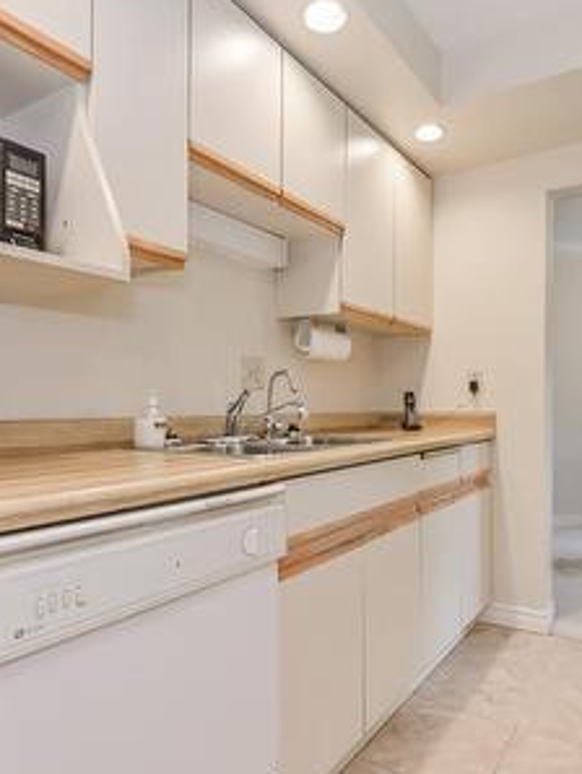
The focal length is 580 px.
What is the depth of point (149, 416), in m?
1.651
